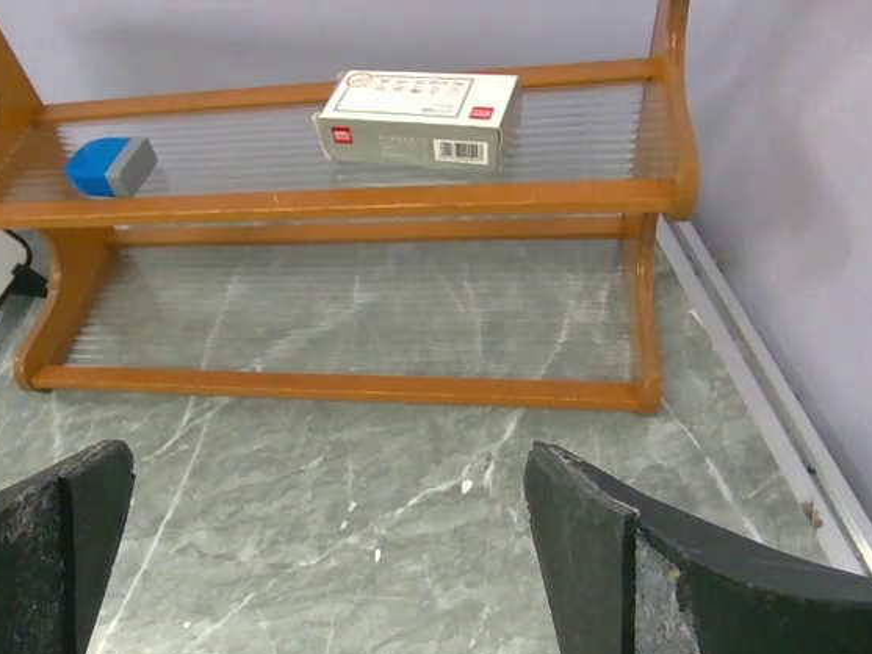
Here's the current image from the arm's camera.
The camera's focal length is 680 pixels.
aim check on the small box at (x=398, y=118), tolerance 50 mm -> no
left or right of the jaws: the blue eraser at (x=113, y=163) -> left
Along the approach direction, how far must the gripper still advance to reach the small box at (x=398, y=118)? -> 29.2 cm
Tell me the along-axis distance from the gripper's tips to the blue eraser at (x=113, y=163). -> 31.3 cm
